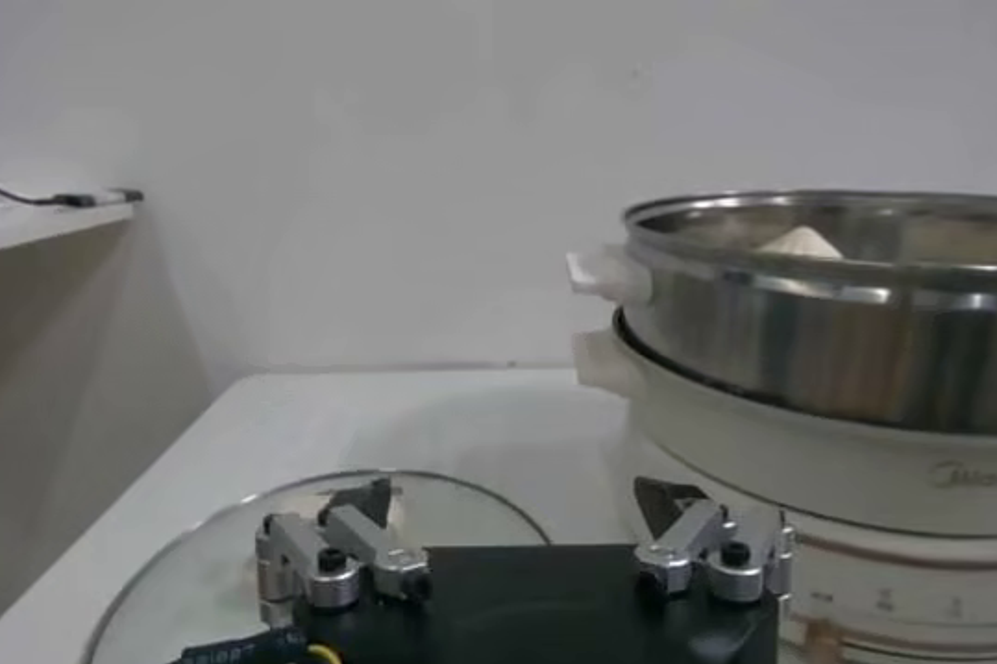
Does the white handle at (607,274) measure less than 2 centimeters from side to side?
no
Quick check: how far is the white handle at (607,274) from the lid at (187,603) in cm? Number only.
33.1
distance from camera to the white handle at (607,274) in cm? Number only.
35.6
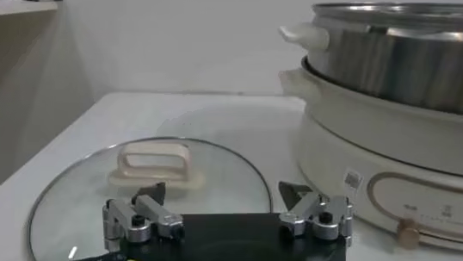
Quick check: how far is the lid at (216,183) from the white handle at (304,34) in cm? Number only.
21.2
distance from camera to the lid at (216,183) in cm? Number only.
37.6
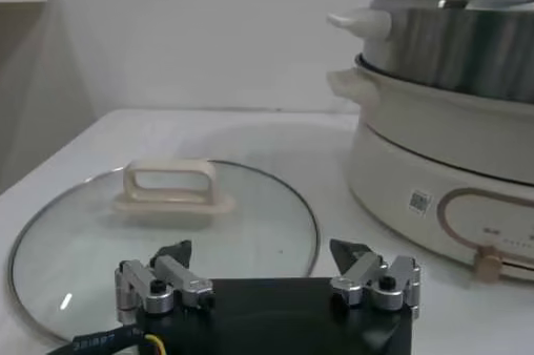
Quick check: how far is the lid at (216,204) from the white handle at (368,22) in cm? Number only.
20.8
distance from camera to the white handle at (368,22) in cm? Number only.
29.3
